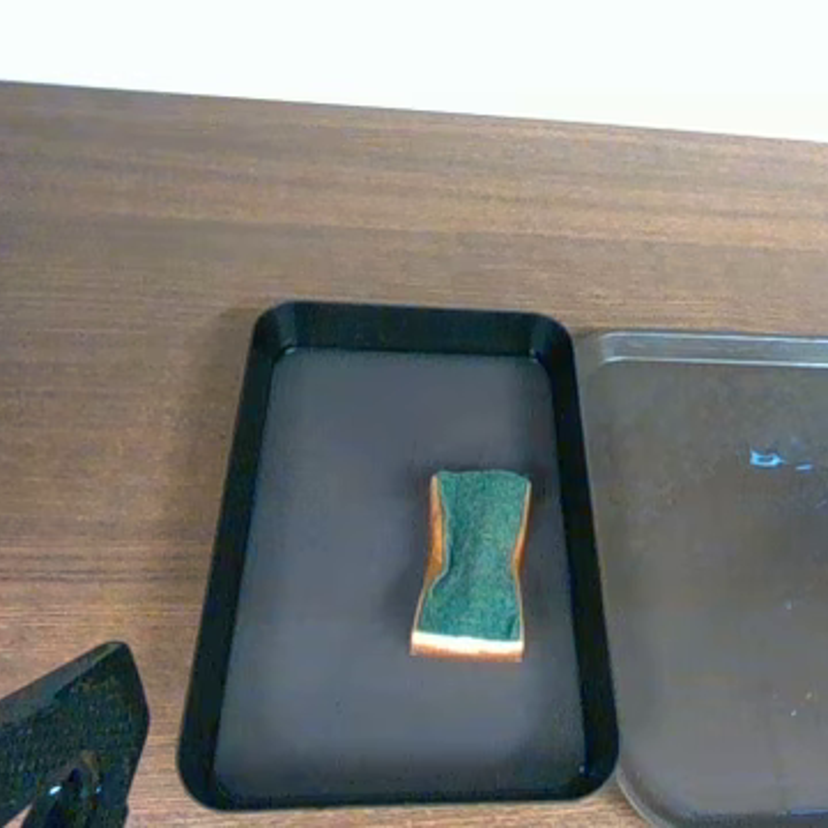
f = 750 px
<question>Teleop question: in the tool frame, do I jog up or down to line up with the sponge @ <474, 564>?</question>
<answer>down</answer>
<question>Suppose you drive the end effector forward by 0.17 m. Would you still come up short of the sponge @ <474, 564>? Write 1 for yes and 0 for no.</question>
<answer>1</answer>
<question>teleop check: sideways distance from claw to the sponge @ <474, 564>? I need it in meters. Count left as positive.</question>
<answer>+0.023</answer>
